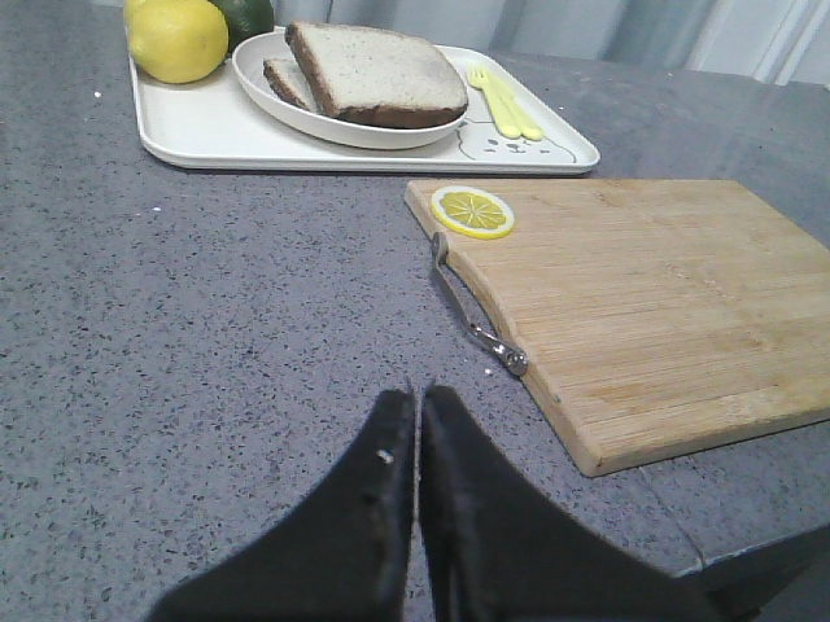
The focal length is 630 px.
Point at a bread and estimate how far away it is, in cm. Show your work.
Pixel: (372, 77)
Edge pixels: (300, 67), (464, 88)
Span in pixels = √((464 - 300)² + (88 - 67)²) = 165 px
Physical span ≈ 13.8 cm
Distance = focal length × physical span / span in pixels = 630 × 13.8 / 165 = 52.7 cm
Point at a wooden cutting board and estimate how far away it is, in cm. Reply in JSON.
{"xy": [664, 303], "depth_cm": 39.1}
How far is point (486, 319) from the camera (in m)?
0.362
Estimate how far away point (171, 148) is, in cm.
43.2
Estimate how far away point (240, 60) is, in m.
0.517
